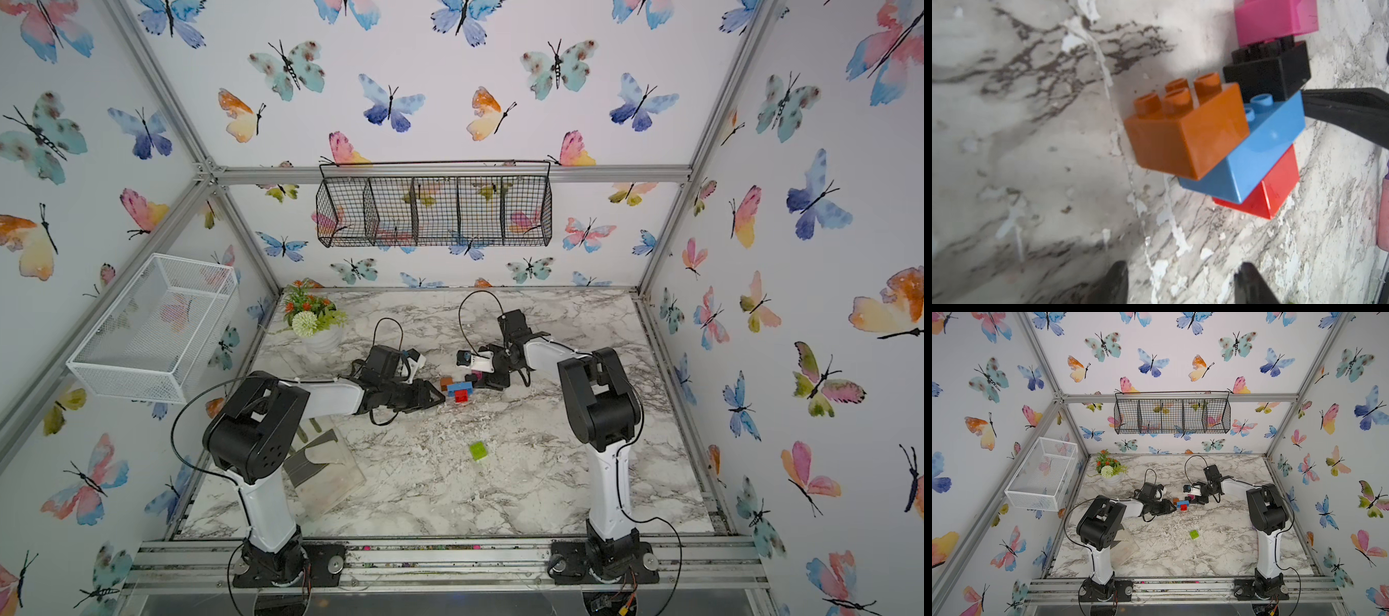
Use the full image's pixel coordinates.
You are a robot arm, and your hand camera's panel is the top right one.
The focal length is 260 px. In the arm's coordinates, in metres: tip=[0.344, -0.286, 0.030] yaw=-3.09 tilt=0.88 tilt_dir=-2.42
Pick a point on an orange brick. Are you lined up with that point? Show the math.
Orange brick: pixel (1186, 133)
Where the gripper would land if lowered straight down: (1151, 256)
Gap right in the picture ≈ -0.012 m (as if seen from straight overhead; perspective puts the point's pixel right of the landing spot)
Gap up in the picture ≈ 0.048 m
Picture right, in the arm's axes = (cos(yaw), sin(yaw)) = (cos(-3.09), sin(-3.09)) = (-0.999, -0.052)
Picture up, in the arm's axes = (-sin(yaw), cos(yaw)) = (0.052, -0.999)
Move = gap right × picture right + gap up × picture up = -0.012 × (-0.999, -0.052) + 0.048 × (0.052, -0.999) = (0.014, -0.047) m
Target = tip + move = (0.344, -0.286) + (0.014, -0.047) = (0.358, -0.333) m
Distance to move = √(0.014² + (-0.047)²) = 0.049 m
Lined up (within 0.02 m)? 0.049 ≥ 0.02, so no
